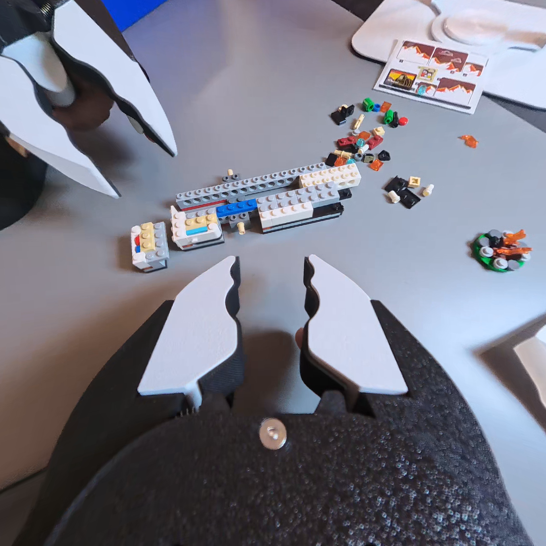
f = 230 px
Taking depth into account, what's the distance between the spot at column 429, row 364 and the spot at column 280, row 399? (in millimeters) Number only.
104
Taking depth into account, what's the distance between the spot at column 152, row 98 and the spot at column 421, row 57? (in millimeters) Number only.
280
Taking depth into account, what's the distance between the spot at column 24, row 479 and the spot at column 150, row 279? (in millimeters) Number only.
138
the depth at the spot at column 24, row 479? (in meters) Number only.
0.14
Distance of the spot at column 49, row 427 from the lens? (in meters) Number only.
0.15
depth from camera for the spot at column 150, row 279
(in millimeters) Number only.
181
